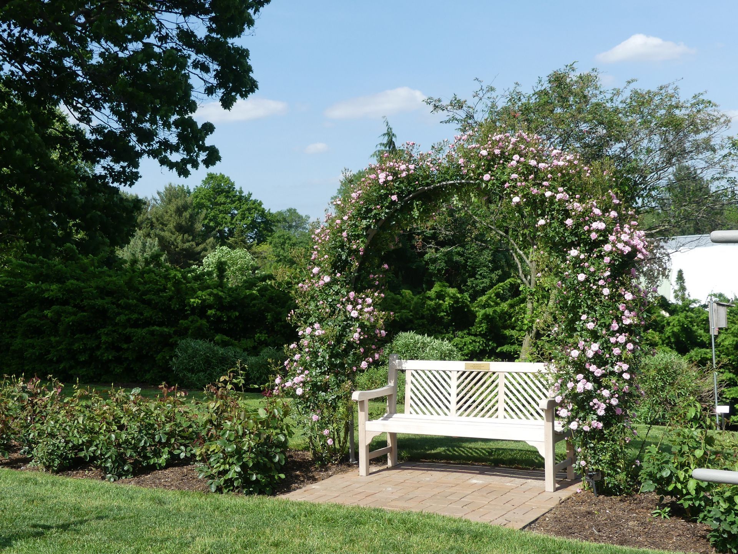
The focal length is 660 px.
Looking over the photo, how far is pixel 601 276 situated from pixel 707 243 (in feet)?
63.5

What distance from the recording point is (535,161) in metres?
5.68

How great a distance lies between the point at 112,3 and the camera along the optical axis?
12.2 m

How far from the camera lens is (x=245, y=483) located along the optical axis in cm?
548

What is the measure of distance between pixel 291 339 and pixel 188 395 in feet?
9.21

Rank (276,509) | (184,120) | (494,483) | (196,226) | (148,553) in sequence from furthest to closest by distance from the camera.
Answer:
(196,226), (184,120), (494,483), (276,509), (148,553)

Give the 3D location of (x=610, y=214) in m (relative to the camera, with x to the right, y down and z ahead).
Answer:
(1.91, -0.49, 5.23)

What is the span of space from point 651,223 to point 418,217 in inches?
421

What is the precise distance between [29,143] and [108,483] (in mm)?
7835

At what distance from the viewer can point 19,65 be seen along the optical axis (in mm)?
12383

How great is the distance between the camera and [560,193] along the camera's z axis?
216 inches

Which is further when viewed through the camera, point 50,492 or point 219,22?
point 219,22

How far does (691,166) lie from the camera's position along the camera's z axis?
15.1 m

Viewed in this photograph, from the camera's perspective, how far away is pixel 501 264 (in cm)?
2275

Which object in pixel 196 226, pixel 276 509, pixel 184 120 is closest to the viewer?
pixel 276 509

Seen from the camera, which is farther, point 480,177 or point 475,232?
point 475,232

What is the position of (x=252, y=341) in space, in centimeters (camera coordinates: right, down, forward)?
(-231, 128, 1315)

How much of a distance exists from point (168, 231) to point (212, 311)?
2956 cm

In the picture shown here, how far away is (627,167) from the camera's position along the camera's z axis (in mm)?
14539

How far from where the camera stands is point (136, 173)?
1345 centimetres

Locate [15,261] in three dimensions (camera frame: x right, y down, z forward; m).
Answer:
(-7.35, -0.32, 13.80)

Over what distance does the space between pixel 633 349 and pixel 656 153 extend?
10943 millimetres

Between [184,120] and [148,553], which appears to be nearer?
[148,553]
